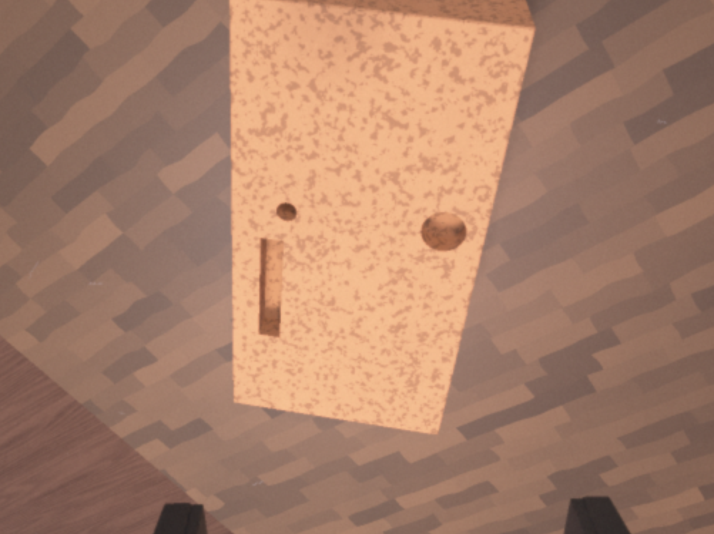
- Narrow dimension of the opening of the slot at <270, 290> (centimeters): 0.9 cm
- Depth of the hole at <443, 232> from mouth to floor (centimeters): 0.9 cm
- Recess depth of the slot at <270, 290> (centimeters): 1.1 cm
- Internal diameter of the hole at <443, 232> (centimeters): 1.6 cm
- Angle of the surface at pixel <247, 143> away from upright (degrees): 90°
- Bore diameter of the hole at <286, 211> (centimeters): 0.7 cm
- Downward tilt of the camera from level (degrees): 56°
